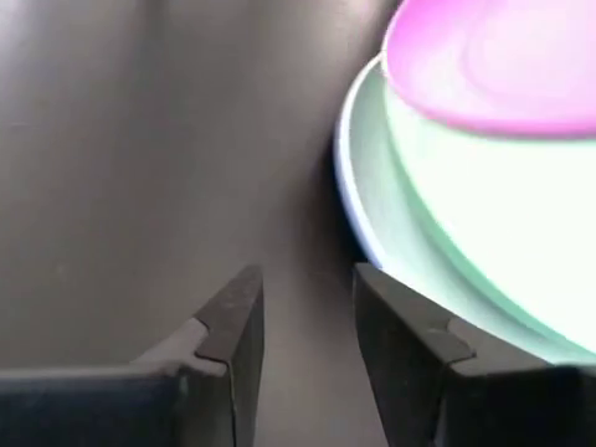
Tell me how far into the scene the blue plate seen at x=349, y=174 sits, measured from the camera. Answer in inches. 8.8 inches.
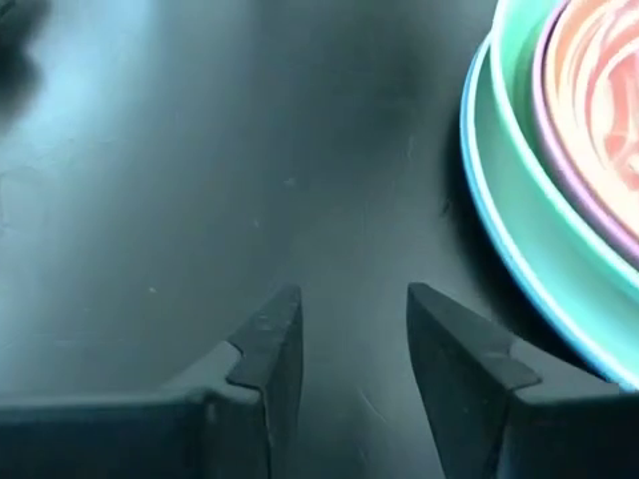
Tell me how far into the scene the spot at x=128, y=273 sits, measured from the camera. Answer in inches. 7.2 inches.
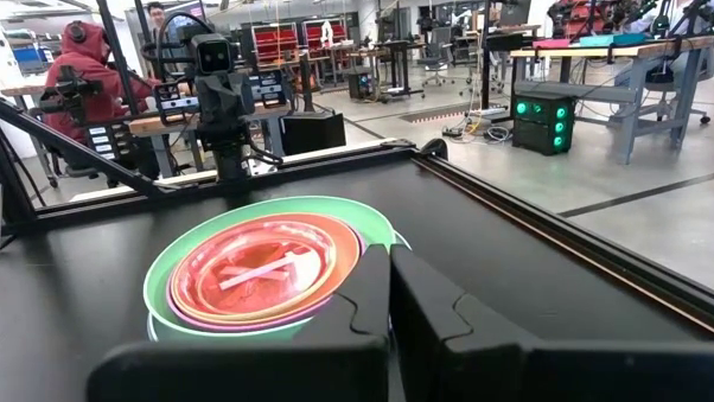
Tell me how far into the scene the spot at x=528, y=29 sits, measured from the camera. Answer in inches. 139.2 inches.
